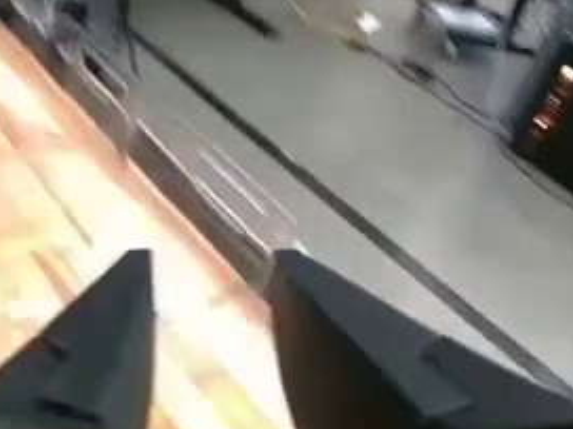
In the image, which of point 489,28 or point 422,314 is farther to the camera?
point 489,28

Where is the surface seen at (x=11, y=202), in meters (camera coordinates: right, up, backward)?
(-0.220, 0.008, -0.521)

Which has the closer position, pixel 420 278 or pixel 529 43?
pixel 420 278

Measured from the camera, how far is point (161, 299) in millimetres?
492

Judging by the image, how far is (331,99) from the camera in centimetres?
301.2

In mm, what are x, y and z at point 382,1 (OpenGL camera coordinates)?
(588, 1354, -4399)

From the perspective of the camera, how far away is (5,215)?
50.8 centimetres

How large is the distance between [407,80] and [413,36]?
679 mm

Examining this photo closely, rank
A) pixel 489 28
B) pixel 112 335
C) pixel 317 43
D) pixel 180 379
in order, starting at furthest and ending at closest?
1. pixel 489 28
2. pixel 317 43
3. pixel 180 379
4. pixel 112 335

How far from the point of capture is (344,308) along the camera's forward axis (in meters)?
0.086

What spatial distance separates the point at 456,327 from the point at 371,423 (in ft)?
6.573

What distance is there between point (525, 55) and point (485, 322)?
88.69 inches

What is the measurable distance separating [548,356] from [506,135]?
1.297m

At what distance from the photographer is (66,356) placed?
68 millimetres

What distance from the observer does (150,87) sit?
2.644 m

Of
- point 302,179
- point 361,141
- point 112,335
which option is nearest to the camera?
point 112,335

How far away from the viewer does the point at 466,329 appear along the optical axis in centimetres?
201.4

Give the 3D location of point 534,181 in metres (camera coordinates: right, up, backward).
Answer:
(0.938, 0.135, -2.867)

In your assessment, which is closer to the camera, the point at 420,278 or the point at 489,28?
the point at 420,278

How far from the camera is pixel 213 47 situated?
314.7 centimetres

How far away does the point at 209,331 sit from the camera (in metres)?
0.483

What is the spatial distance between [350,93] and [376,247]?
1.121 m

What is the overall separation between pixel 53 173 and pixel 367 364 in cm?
54.3
